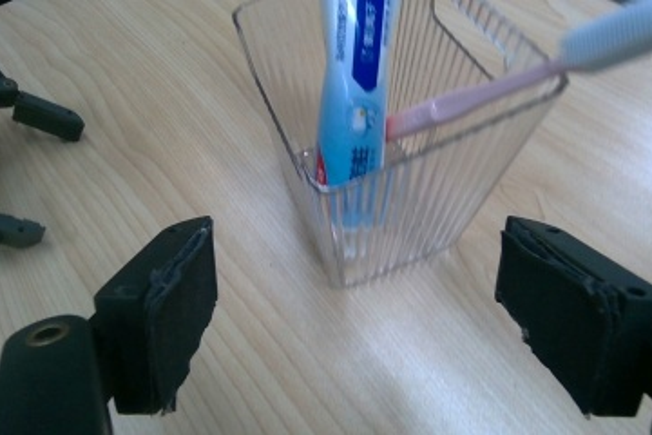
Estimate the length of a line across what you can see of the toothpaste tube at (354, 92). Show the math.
True size ≈ 2.6 cm
Edge pixels: (322, 91), (384, 93)
Size in the image = √((384 - 322)² + (93 - 91)²) = 62 px
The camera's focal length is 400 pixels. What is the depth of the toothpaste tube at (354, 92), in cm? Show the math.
Depth = focal length × true size / size in the image = 400 × 2.6 / 62 = 16.8 cm
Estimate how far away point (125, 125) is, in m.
0.290
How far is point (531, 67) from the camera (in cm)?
13.3
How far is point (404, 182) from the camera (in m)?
0.142
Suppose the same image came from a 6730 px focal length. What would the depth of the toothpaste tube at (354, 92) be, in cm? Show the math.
Depth = focal length × true size / size in the image = 6730 × 2.6 / 62 = 282.2 cm
